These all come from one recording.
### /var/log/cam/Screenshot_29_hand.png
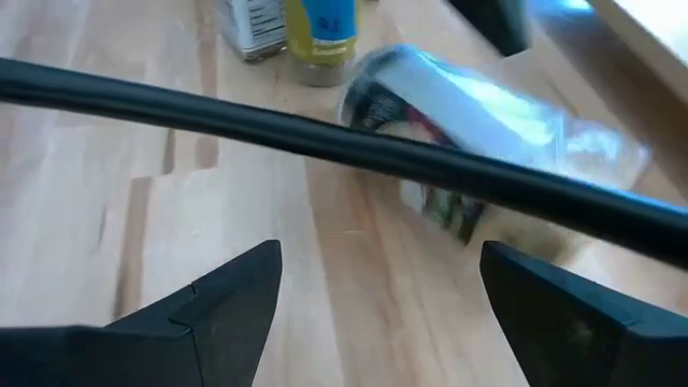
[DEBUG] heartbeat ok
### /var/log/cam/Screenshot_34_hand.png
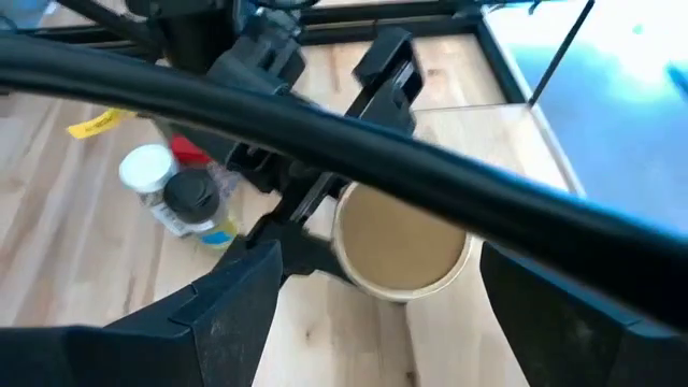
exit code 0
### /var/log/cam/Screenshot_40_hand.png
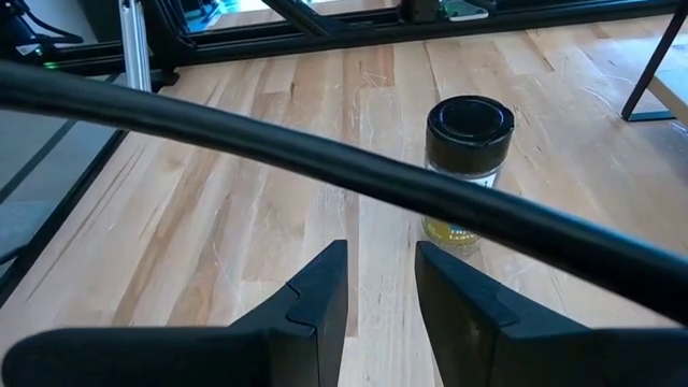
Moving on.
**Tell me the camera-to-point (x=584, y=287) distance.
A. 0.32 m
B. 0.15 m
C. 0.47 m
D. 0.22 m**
D. 0.22 m

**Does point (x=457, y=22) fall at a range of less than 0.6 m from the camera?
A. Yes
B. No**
A. Yes

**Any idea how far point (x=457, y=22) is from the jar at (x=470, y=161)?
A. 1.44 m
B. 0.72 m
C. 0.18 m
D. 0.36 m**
D. 0.36 m

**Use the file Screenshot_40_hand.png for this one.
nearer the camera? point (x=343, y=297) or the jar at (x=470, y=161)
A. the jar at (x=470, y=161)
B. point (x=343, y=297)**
B. point (x=343, y=297)

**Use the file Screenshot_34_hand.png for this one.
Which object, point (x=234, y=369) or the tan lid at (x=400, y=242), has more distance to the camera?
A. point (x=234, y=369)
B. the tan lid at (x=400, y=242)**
B. the tan lid at (x=400, y=242)

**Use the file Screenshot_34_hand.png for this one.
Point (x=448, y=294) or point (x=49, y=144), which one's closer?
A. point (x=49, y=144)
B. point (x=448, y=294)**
B. point (x=448, y=294)

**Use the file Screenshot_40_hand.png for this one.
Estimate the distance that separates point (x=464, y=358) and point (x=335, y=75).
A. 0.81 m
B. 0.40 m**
B. 0.40 m

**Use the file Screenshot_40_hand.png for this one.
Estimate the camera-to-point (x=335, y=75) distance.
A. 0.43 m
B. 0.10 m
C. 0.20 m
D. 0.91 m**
A. 0.43 m

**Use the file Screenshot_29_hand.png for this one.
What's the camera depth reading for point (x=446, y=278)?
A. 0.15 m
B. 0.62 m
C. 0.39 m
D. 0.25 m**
A. 0.15 m

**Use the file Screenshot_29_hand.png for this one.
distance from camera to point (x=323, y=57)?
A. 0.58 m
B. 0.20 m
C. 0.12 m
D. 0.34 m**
B. 0.20 m

